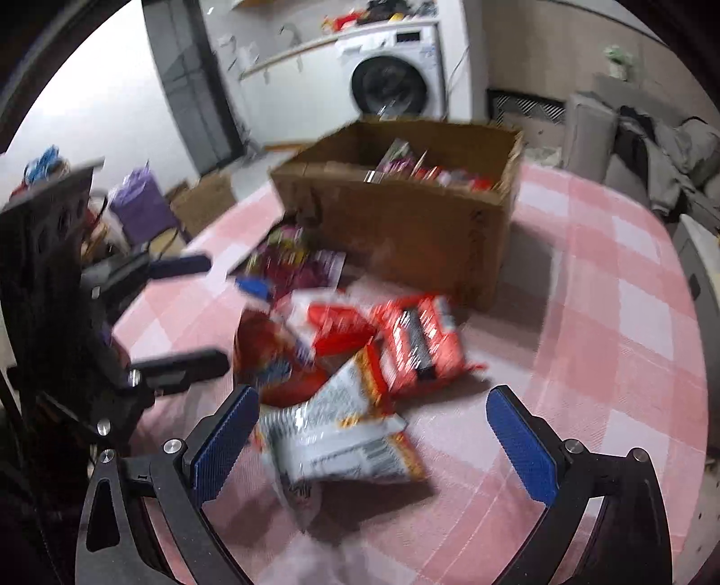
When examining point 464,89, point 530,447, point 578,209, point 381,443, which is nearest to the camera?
point 530,447

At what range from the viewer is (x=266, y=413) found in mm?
141

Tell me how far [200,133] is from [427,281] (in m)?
2.831

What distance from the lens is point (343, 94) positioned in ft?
5.067

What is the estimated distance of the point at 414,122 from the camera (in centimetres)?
27.4

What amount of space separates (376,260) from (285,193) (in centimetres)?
11.2

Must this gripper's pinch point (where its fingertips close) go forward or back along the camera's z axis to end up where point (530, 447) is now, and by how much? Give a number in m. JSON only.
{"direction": "back", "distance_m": 0.061}

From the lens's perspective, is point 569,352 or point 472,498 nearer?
point 472,498

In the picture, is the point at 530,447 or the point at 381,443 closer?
the point at 530,447

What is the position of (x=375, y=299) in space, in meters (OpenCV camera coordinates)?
(0.003, -0.010, 0.253)

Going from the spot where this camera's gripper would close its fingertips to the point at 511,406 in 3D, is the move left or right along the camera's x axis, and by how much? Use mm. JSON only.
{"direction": "right", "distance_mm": 50}

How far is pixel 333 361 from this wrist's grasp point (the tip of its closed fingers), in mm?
61

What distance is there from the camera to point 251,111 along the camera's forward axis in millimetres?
2019

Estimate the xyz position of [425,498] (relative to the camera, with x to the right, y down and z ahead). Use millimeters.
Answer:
(34, 120, 145)

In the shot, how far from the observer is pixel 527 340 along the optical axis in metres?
0.202

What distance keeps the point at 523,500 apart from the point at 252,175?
2.580 meters

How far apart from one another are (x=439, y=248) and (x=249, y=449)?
21.0 centimetres

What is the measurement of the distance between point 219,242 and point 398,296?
1.007 feet

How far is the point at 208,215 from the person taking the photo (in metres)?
1.292

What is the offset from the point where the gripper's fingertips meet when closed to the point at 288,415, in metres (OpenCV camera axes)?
(-0.047, 0.020, 0.009)

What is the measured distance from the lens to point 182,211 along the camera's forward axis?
1.172 metres

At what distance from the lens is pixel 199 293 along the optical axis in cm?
30.8

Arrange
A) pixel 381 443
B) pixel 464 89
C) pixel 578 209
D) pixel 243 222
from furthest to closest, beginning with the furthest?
pixel 464 89 → pixel 243 222 → pixel 578 209 → pixel 381 443

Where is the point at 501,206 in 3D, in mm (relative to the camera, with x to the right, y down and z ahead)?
(75, -61, 140)

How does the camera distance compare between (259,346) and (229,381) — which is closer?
(259,346)

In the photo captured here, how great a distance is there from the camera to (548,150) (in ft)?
4.810

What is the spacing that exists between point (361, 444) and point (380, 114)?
1.941 metres
